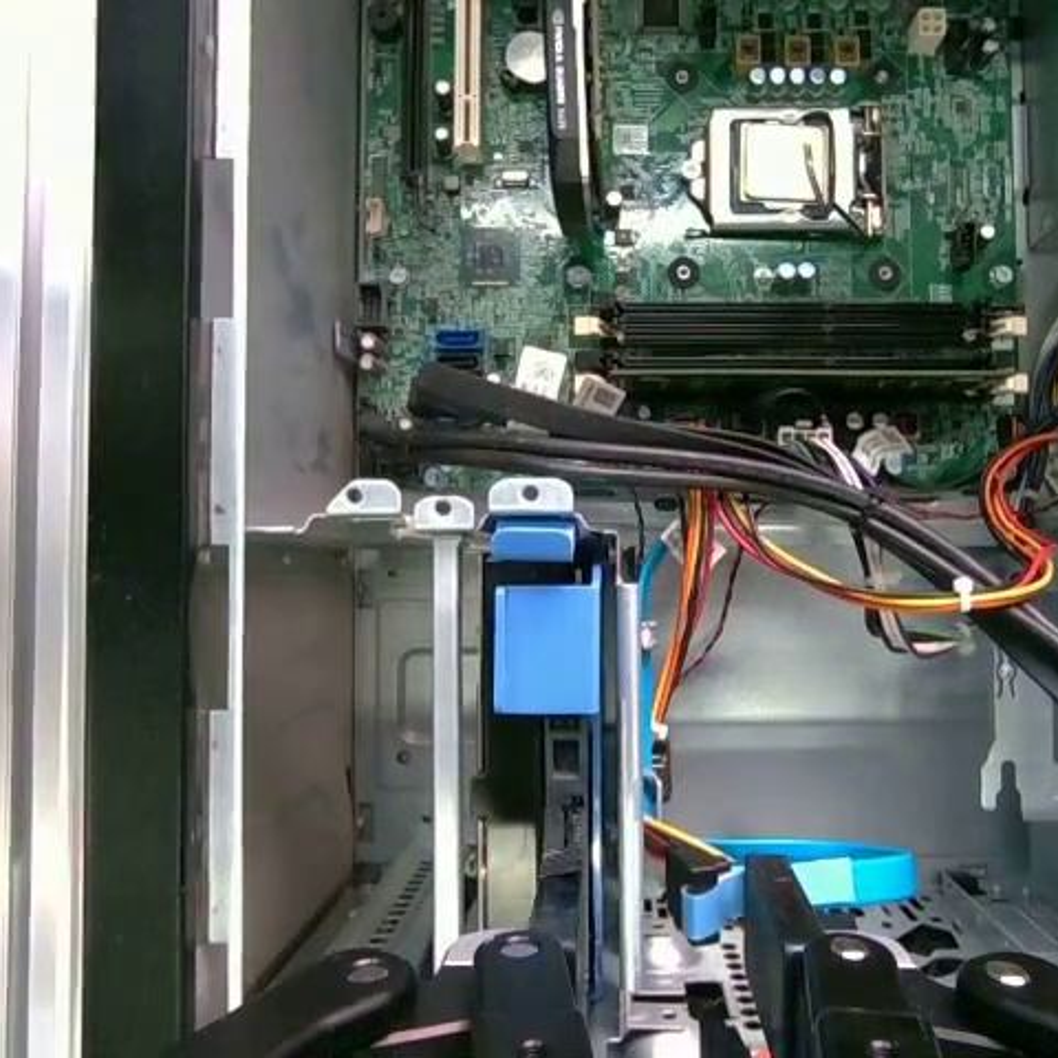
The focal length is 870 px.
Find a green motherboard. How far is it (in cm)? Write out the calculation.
Location: (463, 247)
Opposite edges: (360, 208), (1015, 208)
Apparent size = 1015 - 360 = 655 px
True size ≈ 24.5 cm
Depth = focal length * true size / apparent size = 870 * 24.5 / 655 = 32.5 cm
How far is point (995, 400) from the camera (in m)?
0.322
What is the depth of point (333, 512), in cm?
17.8
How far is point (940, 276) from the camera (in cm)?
32.3
